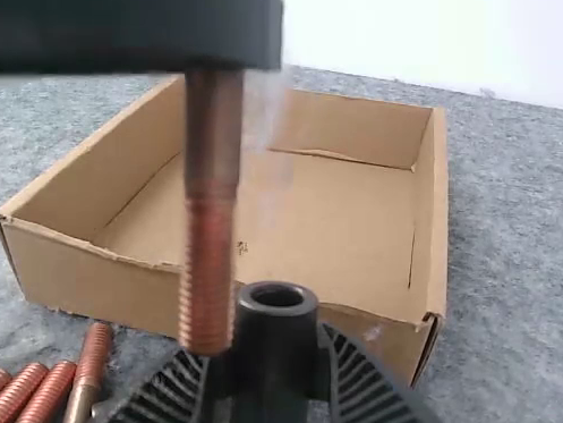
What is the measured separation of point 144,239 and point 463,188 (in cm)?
17.3

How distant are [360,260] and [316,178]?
0.07m

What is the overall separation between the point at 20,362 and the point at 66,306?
0.98 inches

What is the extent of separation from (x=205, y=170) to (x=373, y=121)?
228mm

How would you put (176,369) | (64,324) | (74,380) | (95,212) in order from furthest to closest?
1. (95,212)
2. (64,324)
3. (74,380)
4. (176,369)

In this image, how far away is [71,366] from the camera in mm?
180

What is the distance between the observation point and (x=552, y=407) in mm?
173

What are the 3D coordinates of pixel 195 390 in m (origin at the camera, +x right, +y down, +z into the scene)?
(-0.016, 0.034, 0.097)

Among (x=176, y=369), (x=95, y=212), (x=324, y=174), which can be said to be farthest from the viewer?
(x=324, y=174)

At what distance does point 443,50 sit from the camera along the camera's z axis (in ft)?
1.27

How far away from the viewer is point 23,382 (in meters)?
0.17

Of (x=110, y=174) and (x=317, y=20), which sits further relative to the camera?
(x=317, y=20)

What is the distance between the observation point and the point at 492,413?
6.76 inches

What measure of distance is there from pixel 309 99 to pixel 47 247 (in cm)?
16.6

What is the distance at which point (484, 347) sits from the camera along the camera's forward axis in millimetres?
194

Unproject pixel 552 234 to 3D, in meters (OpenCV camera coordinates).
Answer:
(0.136, 0.011, 0.251)

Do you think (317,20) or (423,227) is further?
(317,20)

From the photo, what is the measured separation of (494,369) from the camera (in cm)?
18.6

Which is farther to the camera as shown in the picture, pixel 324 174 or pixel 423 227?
pixel 324 174

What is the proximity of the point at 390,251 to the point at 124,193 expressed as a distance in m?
0.13

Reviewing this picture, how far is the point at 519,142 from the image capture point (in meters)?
0.33

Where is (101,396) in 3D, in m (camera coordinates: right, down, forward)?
(-0.060, 0.062, 0.173)

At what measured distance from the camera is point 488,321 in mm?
205
